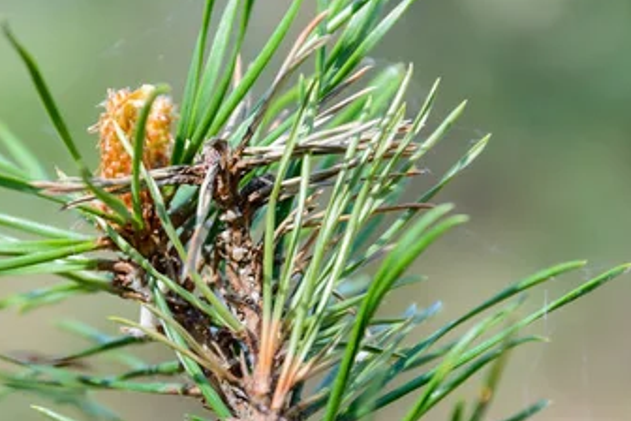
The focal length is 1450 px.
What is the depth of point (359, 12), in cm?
20.5
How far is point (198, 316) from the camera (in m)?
0.198
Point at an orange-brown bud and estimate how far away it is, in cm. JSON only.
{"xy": [126, 123], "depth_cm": 20.2}
